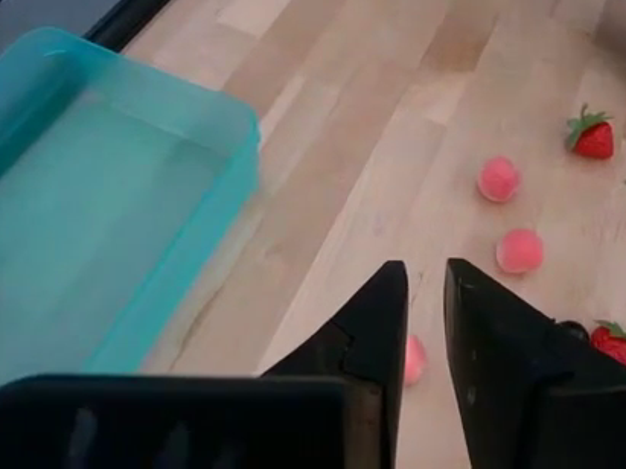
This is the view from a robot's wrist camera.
Which of the teal tupperware or the pink fruit located at column 518, row 247 would come nearer the other if slid rightward in the camera's view?

the teal tupperware

Suppose the pink fruit located at column 518, row 247 stays put and the teal tupperware gets nudged away from it. Seen from the camera, does the teal tupperware slide left or right?

left

